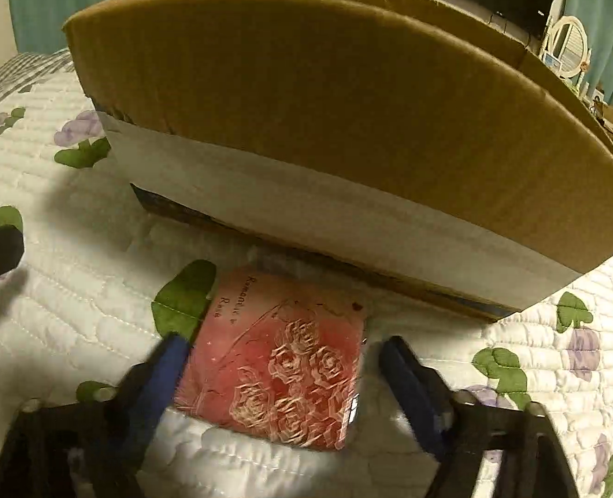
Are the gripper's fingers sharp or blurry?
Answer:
Blurry
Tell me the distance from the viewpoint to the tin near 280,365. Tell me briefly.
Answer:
Somewhere near 0.097 m.
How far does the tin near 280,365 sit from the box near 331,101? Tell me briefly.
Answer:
Just about 0.086 m.
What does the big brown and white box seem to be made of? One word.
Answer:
Cardboard
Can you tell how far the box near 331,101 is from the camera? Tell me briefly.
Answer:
Maybe 0.057 m.
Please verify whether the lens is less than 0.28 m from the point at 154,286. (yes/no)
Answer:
yes
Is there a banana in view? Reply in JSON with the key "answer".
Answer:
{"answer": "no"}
